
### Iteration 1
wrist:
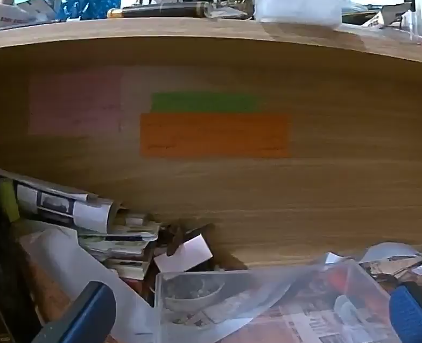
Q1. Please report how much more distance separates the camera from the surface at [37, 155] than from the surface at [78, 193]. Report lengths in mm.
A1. 105 mm

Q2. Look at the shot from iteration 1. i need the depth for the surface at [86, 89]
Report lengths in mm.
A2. 438 mm


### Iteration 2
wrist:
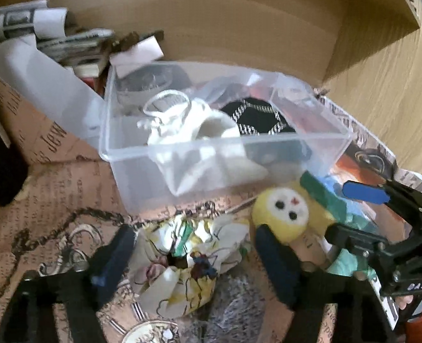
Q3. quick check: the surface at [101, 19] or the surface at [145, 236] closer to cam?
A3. The surface at [145, 236]


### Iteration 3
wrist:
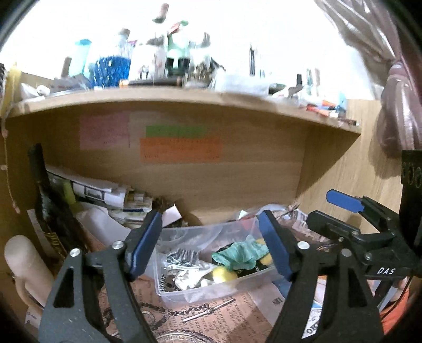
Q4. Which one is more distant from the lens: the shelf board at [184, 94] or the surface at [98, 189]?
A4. The surface at [98, 189]

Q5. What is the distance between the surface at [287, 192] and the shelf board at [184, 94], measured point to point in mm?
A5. 516 mm

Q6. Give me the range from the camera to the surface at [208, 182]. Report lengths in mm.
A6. 450 mm

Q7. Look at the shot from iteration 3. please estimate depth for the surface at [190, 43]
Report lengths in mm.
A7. 242 mm

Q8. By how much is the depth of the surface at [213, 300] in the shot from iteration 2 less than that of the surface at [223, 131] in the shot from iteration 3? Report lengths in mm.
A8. 328 mm

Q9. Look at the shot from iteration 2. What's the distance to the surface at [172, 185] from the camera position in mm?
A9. 144 mm

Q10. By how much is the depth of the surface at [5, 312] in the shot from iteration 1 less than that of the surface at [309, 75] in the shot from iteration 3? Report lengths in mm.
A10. 113 mm

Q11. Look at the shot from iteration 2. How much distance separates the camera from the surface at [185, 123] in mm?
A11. 145 mm

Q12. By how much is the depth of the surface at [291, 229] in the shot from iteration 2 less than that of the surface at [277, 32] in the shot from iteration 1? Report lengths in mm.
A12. 92 mm

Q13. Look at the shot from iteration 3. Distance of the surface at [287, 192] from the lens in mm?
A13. 544 mm

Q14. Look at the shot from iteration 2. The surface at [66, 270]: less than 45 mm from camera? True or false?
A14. False

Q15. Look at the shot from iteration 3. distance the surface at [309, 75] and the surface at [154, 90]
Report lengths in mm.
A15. 477 mm

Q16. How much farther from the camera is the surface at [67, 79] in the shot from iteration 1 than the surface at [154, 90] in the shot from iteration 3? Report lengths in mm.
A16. 278 mm

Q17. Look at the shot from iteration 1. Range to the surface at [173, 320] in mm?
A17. 391 mm

